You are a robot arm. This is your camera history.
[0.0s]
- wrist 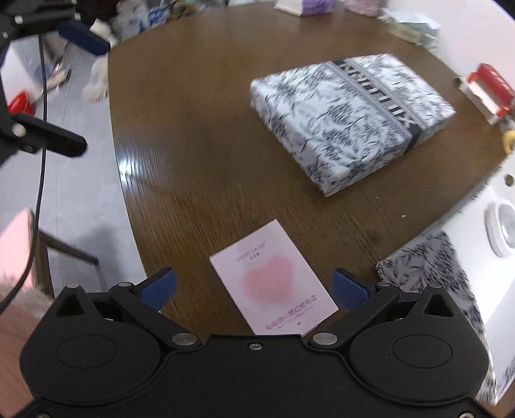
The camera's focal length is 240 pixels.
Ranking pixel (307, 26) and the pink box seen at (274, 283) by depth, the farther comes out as pixel (307, 26).
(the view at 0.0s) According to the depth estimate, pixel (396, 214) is 8.7 inches from the camera.
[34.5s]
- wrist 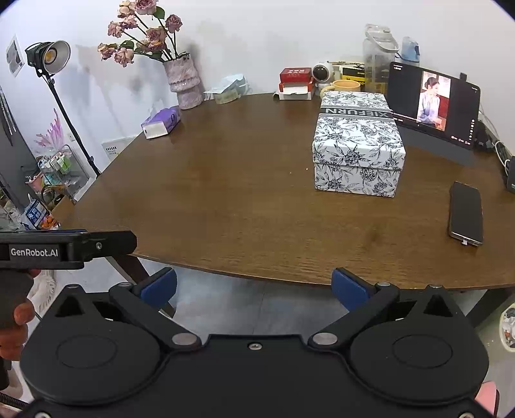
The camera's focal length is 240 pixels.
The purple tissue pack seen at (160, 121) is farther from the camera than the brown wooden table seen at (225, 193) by 9.9 inches.
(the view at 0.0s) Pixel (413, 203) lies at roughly 8.8 inches from the camera.
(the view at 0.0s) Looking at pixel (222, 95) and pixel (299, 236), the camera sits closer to pixel (299, 236).
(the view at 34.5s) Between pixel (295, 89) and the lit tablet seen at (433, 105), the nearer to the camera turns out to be the lit tablet seen at (433, 105).
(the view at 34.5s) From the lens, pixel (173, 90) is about 34.1 inches away.
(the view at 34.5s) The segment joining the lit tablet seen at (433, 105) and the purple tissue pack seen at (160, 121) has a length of 33.8 inches.
